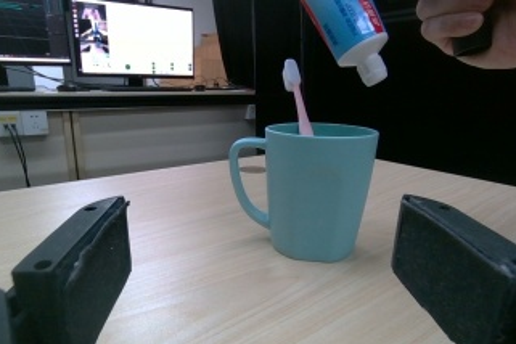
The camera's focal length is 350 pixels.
the mug width across = 4.2 in
larger camera distance the mug or the pink toothbrush = the pink toothbrush
distance between the pink toothbrush near column 298, row 97 and the mug near column 314, row 188 = 4.2 in
